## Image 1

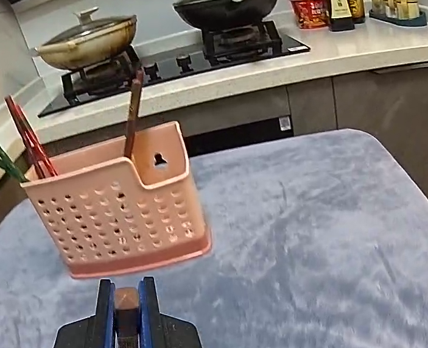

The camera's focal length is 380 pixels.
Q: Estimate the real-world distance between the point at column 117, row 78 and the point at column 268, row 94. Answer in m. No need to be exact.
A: 0.45 metres.
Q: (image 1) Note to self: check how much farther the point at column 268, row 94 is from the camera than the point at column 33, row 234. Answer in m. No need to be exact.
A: 0.32 metres.
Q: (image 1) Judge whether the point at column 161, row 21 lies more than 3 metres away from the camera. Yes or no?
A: No.
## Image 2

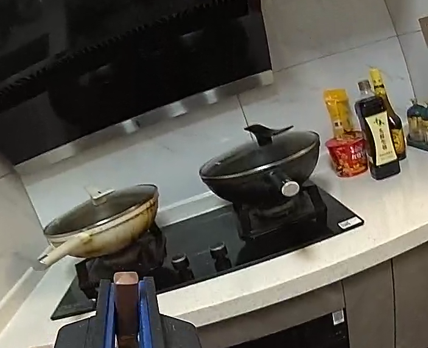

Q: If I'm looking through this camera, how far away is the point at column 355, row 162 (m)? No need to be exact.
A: 1.08 metres.
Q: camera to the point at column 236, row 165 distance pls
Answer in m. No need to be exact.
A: 0.89 metres.
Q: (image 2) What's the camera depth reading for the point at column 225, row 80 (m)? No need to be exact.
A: 1.12 metres.
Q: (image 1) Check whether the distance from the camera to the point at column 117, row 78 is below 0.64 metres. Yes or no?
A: No.
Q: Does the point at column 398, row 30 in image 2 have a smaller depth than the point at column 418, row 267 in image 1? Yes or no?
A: No.
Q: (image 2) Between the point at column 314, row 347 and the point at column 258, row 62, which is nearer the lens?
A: The point at column 314, row 347.
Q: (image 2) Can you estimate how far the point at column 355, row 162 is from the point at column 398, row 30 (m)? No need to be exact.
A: 0.55 metres.
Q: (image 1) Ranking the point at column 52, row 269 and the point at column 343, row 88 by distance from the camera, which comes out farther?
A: The point at column 343, row 88.
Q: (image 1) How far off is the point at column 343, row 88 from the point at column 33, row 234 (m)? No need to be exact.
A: 0.76 metres.
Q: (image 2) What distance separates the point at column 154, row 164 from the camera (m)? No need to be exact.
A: 1.22 metres.
